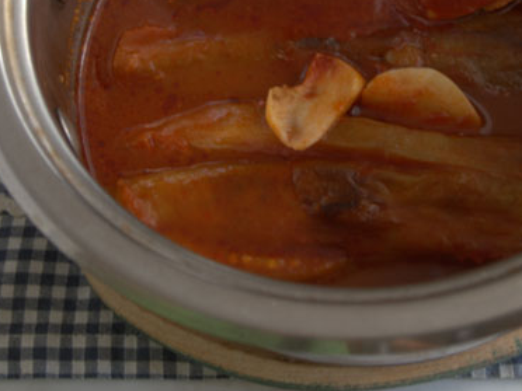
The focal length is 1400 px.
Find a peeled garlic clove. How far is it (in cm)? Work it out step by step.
Pixel: (420, 98)
Edge pixels: (364, 88), (482, 118)
Span in pixels = √((482 − 364)² + (118 − 88)²) = 122 px
True span ≈ 3.4 cm
Depth = focal length × true span ÷ span in pixels = 1400 × 3.4 ÷ 122 = 39.0 cm
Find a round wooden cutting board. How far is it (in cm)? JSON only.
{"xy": [376, 374], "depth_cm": 37.4}
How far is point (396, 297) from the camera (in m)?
0.32
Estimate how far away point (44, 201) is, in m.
0.33
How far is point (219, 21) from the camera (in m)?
0.42
